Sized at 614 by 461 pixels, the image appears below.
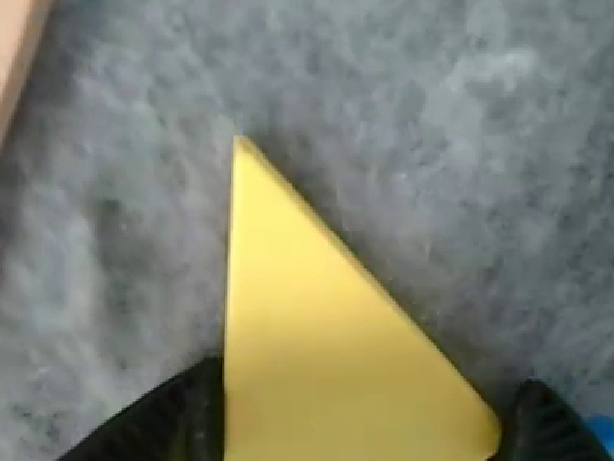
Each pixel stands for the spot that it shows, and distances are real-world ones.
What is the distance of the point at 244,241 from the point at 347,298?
0.72 inches

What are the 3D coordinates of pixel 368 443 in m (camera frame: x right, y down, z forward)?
(0.010, 0.036, 0.114)

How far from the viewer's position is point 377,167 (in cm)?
10.5

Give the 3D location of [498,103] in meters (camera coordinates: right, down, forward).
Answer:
(0.028, -0.018, 0.104)

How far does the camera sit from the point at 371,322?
0.352 ft

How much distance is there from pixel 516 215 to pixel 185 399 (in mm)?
59

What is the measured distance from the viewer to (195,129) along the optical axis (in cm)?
10.1

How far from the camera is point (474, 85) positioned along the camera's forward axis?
0.10 metres

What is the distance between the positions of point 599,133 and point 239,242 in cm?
5.6

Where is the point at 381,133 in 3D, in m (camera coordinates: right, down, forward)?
(0.011, -0.014, 0.104)

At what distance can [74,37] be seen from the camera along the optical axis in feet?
0.31

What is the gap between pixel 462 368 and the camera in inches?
4.67

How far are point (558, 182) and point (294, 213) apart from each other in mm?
41

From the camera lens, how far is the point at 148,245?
107mm

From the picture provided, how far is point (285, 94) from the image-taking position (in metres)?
0.10

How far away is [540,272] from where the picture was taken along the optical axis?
0.11 m

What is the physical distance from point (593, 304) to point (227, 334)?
0.06 meters

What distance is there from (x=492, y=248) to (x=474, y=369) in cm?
2.2

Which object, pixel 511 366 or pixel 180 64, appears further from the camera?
pixel 511 366
